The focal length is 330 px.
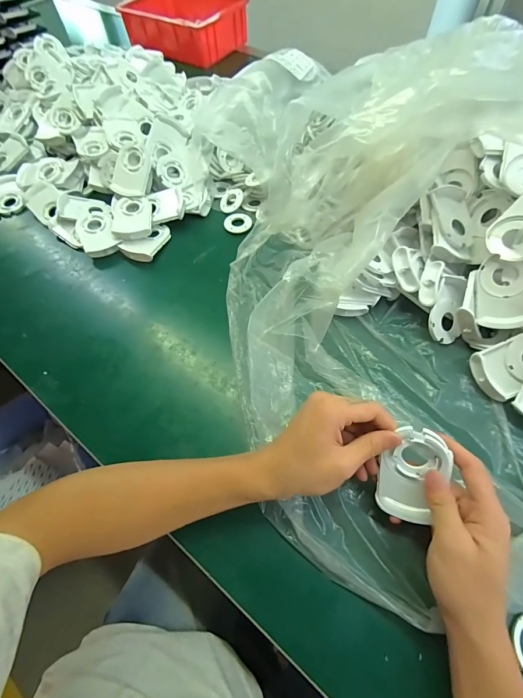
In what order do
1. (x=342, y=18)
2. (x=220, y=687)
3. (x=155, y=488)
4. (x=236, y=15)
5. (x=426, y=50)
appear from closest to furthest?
(x=155, y=488) < (x=220, y=687) < (x=426, y=50) < (x=236, y=15) < (x=342, y=18)

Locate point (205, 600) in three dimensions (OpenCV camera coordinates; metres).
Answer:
(-0.079, 0.358, 0.464)

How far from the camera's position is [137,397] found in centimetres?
39.1

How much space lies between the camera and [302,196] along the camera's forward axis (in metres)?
0.396

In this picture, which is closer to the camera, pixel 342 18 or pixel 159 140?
pixel 159 140

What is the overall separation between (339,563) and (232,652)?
25.6 cm

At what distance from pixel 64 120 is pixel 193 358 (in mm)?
552

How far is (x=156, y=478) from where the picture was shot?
285 millimetres

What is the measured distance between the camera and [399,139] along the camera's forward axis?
1.284 feet

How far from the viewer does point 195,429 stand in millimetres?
368

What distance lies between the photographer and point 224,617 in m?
0.465

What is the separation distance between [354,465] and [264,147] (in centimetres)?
46.8

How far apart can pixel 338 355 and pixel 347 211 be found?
0.200 metres

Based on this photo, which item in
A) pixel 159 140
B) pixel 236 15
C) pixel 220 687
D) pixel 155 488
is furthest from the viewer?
pixel 236 15

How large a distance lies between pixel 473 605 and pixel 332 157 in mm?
462

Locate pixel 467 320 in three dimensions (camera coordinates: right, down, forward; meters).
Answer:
(0.237, -0.032, 0.373)

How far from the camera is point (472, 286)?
38.2cm

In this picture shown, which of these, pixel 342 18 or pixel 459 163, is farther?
pixel 342 18

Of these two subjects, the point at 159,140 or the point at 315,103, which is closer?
the point at 315,103

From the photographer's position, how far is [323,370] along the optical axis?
388 millimetres

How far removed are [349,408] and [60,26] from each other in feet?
6.359

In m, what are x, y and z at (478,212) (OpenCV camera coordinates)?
(0.280, -0.176, 0.421)

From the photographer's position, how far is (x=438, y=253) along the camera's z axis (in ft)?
1.321
